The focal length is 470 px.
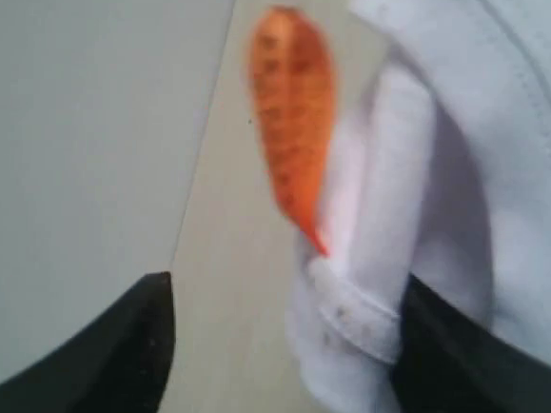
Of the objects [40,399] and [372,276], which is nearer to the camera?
[40,399]

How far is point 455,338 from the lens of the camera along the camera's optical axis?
84 mm

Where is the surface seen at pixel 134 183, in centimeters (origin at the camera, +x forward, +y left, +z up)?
(32.1, 9.7, 1.6)

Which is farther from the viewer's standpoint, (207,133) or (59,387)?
(207,133)

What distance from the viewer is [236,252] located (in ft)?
1.03

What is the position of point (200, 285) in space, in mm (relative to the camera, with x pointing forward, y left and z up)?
(357, 57, -60)

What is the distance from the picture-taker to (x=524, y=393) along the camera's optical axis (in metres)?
0.07

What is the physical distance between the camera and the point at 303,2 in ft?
0.84

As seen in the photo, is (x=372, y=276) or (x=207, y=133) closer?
(x=372, y=276)

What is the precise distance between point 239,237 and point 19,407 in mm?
248

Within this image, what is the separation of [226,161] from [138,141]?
2.33 inches

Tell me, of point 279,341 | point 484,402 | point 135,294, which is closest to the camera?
point 484,402

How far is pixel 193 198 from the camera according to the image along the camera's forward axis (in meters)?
0.36

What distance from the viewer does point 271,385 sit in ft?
0.95

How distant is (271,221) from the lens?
28.4 cm

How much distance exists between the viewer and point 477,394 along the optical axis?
6.9cm

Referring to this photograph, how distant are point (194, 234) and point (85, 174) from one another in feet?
0.31

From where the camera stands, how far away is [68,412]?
0.06 meters

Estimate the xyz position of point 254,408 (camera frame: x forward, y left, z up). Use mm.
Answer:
(304, 13, -126)

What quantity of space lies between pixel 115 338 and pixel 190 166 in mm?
258

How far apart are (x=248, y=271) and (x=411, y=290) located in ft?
0.69

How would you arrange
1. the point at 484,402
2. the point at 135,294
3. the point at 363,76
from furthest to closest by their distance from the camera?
the point at 363,76 → the point at 135,294 → the point at 484,402

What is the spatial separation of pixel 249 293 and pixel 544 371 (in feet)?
0.79
